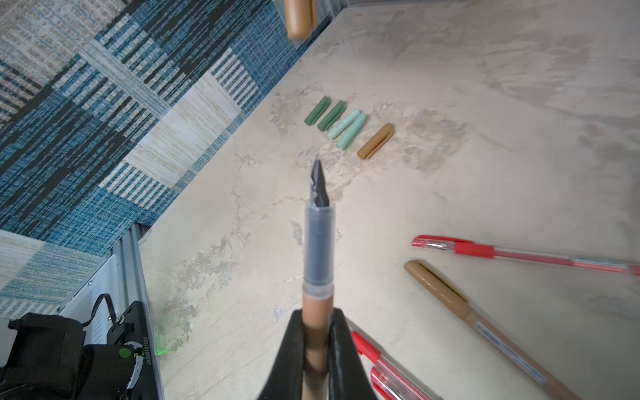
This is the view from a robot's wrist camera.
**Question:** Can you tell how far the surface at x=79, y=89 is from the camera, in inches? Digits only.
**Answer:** 15.6

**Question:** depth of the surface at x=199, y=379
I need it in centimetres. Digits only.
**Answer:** 27.4

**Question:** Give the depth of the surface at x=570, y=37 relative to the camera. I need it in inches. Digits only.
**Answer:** 10.1

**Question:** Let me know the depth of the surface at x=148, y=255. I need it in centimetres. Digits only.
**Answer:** 44.8

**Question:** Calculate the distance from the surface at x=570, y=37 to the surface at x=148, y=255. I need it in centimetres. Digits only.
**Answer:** 71.0

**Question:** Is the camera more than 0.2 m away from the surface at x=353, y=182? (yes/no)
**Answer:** Yes

